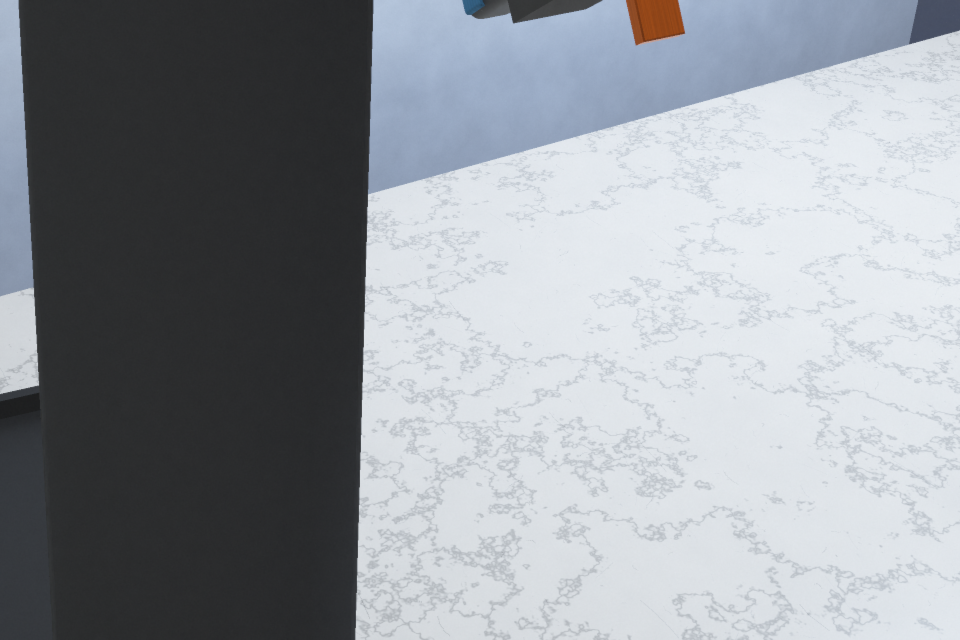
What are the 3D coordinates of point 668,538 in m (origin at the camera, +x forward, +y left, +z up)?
(0.579, -0.095, -0.110)

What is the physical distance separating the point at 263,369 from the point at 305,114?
0.135ft

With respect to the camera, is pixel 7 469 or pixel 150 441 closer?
pixel 150 441

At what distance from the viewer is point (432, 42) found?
110.8 centimetres

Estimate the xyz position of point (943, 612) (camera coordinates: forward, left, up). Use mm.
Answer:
(538, -218, -137)

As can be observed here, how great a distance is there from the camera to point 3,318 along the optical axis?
75.3cm

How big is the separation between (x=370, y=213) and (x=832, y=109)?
1.601ft

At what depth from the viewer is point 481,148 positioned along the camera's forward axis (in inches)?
47.34

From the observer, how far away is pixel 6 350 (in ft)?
2.36

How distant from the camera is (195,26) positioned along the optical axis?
0.546ft

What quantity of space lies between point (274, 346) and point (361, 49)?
0.165 feet

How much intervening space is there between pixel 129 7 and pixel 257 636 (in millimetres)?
105

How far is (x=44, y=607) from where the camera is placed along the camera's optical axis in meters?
0.53

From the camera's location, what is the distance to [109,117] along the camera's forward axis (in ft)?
0.56

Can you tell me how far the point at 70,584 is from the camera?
7.83 inches

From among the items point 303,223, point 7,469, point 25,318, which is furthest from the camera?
point 25,318

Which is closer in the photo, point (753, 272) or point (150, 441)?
point (150, 441)

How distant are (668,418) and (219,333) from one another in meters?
0.51

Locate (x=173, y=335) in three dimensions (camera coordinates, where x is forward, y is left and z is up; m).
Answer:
(0.178, 0.048, -0.002)

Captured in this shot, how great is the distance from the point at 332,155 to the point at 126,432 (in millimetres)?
55

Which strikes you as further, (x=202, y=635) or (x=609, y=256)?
(x=609, y=256)

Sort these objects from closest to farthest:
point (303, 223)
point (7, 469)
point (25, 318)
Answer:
point (303, 223), point (7, 469), point (25, 318)

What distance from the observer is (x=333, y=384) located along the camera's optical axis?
0.646 ft
